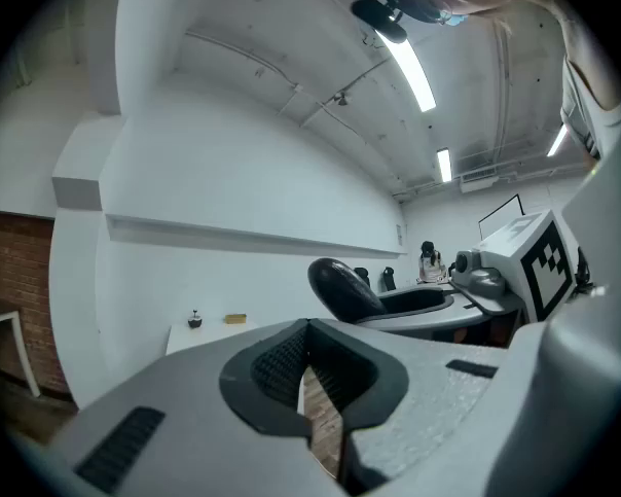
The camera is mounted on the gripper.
<question>What's the length of the vector from the spot at pixel x=258, y=181 to the spot at pixel x=421, y=178 in m?</question>
<answer>It comes to 4.32 meters.</answer>
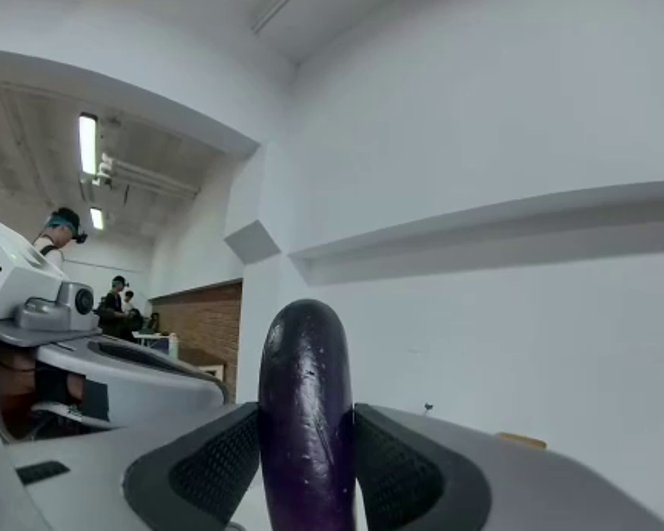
<question>What's the length of the vector from the spot at pixel x=336, y=235 to the eggplant @ x=308, y=438 in m?</question>
<answer>It comes to 1.01 meters.</answer>
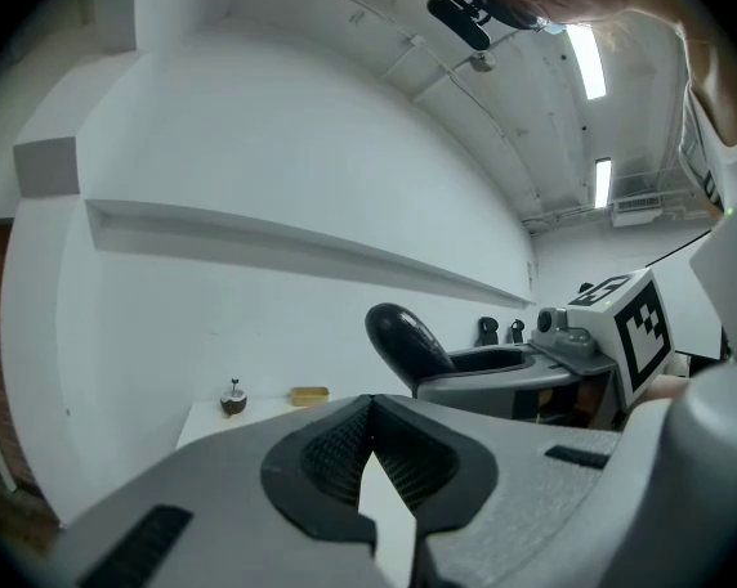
<question>What's the length of the vector from the eggplant @ x=402, y=340 to the spot at pixel x=522, y=263 in m?</question>
<answer>It comes to 3.93 meters.</answer>
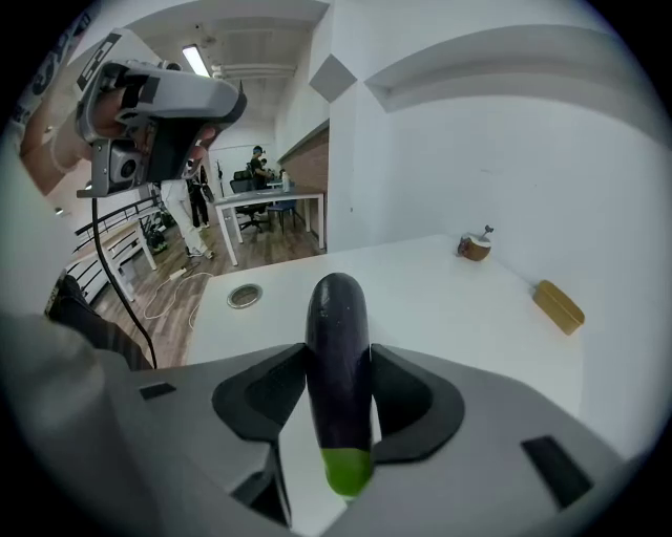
<question>What's the length of the vector from the spot at pixel x=332, y=317 to the round metal grommet @ x=246, y=297 in m?</question>
<answer>It comes to 0.25 meters.</answer>
